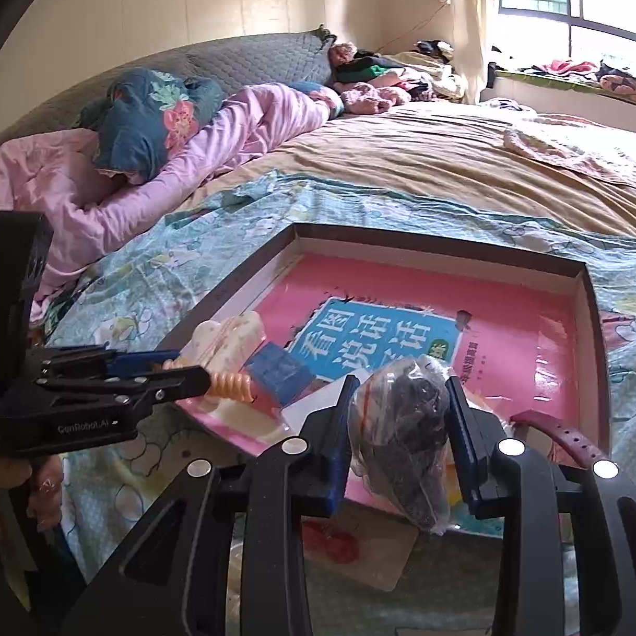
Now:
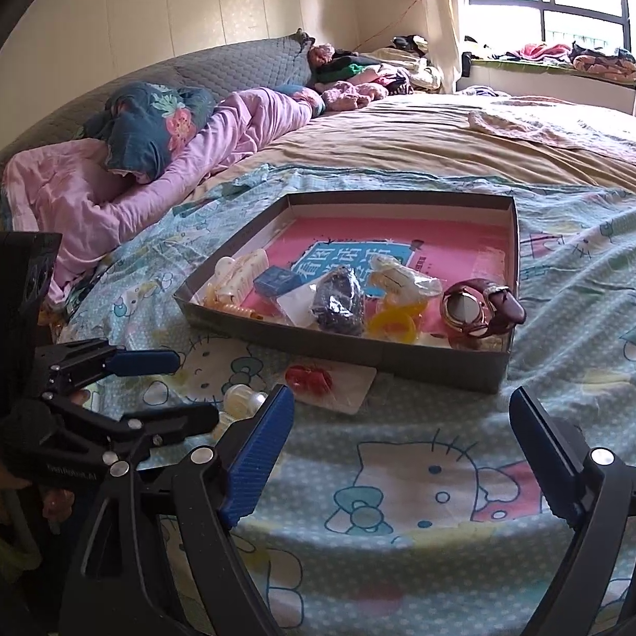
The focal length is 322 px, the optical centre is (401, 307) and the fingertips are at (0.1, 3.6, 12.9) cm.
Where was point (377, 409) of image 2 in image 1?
[418, 581]
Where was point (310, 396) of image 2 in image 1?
[330, 562]
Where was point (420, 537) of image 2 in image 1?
out of view
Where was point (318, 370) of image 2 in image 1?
[340, 535]
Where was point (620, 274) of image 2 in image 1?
out of view
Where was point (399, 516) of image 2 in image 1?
out of view
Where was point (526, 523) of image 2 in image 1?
out of view
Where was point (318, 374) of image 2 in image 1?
[340, 542]
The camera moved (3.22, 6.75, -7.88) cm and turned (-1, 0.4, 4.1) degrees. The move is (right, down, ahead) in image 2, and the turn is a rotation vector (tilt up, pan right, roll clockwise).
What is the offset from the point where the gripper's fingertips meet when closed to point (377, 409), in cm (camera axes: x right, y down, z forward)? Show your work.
Same point in image 1: (418, 581)
Lens distortion: too large to triangulate
Depth ~ 19.4 cm
Right of the camera ~ -1.5 cm
Down from the camera ~ 6.4 cm
From the fingertips = (right, down, depth) - fingertips = (-1.5, 6.4, 19.4) - (0.1, 3.6, 12.9) = (-1.6, 2.8, 6.5) cm
Between the fingers? no
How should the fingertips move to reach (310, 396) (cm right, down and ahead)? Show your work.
Same point in image 1: (330, 562)
Lens distortion: too large to triangulate
Depth ~ 19.9 cm
Right of the camera ~ -6.0 cm
Down from the camera ~ 5.9 cm
From the fingertips = (right, down, depth) - fingertips = (-6.0, 5.9, 19.9) - (0.1, 3.6, 12.9) = (-6.1, 2.3, 7.0) cm
Between the fingers? no
